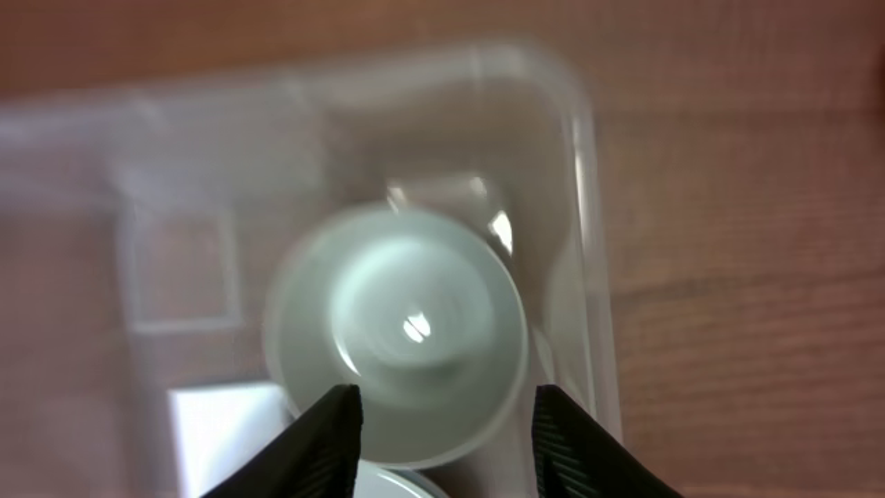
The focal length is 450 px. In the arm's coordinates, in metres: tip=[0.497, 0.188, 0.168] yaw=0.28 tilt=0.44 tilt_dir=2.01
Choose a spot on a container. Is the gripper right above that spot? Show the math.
Container: at (170, 179)
Going straight down, the gripper lands at: (460, 309)
Offset right in the image ≈ -0.188 m
Offset up in the image ≈ 0.079 m
Image right, in the arm's axes = (cos(yaw), sin(yaw)) = (cos(0.28), sin(0.28)) = (0.961, 0.276)
Image up, in the arm's axes = (-sin(yaw), cos(yaw)) = (-0.276, 0.961)
Move = offset right * image right + offset up * image up = -0.188 * (0.961, 0.276) + 0.079 * (-0.276, 0.961) = (-0.202, 0.024) m
Goal = tip + move = (0.497, 0.188) + (-0.202, 0.024) = (0.295, 0.212) m
Distance to move = sqrt((-0.202)^2 + 0.024^2) = 0.203 m
Lined up (within 0.02 m)? 0.203 >= 0.02, so no
